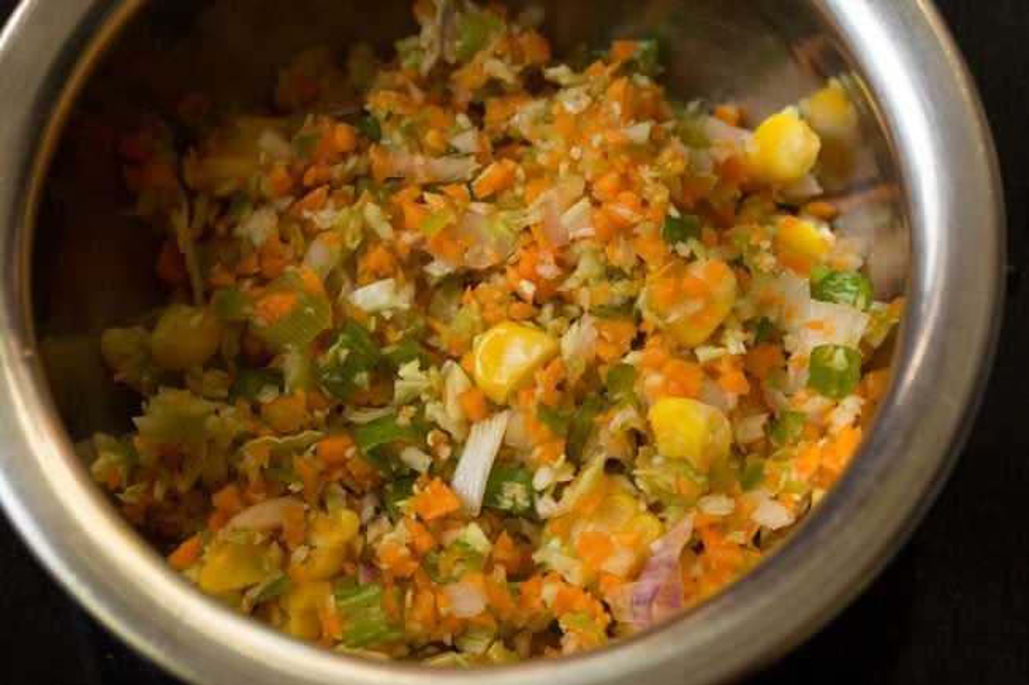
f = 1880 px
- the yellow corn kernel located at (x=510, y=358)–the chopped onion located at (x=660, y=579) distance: 32 millimeters
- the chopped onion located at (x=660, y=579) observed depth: 210 millimeters
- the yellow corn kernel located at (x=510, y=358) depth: 222 millimeters
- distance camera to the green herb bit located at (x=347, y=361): 226 millimeters
